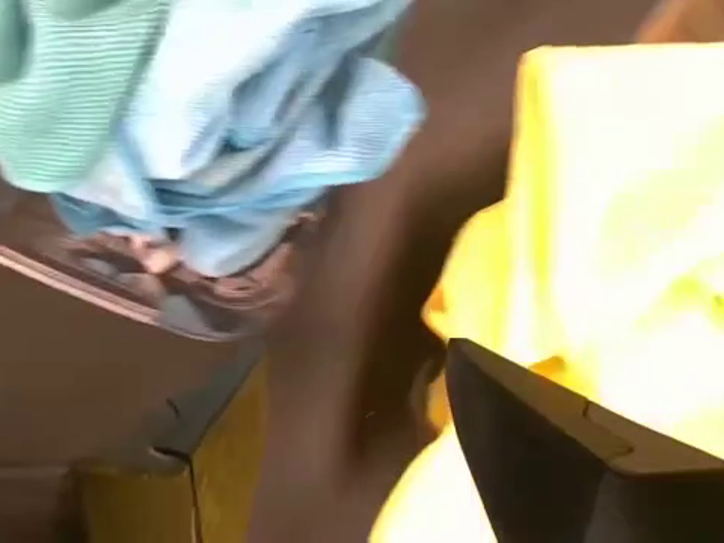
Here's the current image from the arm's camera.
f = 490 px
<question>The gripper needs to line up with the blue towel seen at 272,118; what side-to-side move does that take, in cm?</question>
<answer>2.4 centimetres left.</answer>
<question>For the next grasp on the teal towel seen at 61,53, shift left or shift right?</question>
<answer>Left.</answer>
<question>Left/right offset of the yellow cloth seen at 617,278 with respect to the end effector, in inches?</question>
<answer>3.7 inches right.</answer>
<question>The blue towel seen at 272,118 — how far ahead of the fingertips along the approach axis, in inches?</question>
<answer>3.1 inches.</answer>
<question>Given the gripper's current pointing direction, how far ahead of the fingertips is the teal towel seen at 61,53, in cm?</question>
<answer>9.4 centimetres.</answer>
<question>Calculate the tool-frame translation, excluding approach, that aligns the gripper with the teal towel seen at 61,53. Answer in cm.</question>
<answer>10.1 centimetres left, 6.9 centimetres up.</answer>
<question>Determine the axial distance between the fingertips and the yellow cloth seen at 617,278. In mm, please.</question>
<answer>60 millimetres.</answer>
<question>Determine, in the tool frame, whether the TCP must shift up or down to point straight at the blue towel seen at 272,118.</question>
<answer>Up.</answer>
